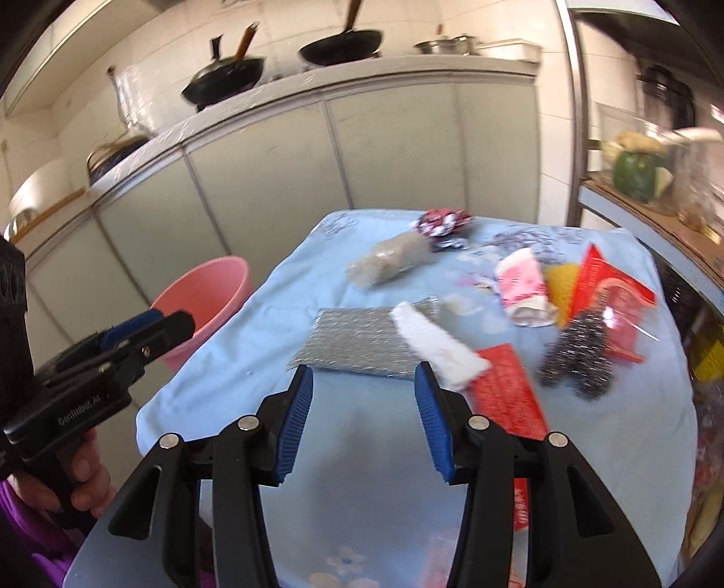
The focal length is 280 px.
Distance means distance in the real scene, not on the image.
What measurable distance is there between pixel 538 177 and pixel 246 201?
1075 mm

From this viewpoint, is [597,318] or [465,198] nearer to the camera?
[597,318]

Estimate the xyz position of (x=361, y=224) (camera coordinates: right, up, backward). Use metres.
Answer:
(-0.002, 0.113, -0.416)

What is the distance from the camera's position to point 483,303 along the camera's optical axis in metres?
0.263

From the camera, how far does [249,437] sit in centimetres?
6.9

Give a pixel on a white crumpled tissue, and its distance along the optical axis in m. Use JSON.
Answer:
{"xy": [438, 346], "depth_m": 0.200}

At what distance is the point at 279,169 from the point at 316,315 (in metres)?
0.556

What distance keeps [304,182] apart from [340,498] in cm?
74.3

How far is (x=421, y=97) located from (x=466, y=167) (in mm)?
281

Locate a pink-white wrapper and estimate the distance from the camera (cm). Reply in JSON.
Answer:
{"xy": [525, 285], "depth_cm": 22.2}

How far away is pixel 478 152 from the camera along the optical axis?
0.776m

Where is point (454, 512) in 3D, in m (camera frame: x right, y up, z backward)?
(0.058, -0.136, -0.131)

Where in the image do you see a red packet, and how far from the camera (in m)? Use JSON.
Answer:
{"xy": [506, 393], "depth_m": 0.164}

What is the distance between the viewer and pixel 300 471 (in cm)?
17.3

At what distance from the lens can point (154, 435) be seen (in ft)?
0.648

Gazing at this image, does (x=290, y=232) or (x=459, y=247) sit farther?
(x=290, y=232)

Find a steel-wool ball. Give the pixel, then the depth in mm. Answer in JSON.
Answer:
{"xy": [575, 358], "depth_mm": 157}

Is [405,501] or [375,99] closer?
[405,501]

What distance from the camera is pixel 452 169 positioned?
79.8 centimetres

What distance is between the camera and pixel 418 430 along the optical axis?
7.22 inches

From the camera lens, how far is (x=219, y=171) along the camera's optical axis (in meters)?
0.627
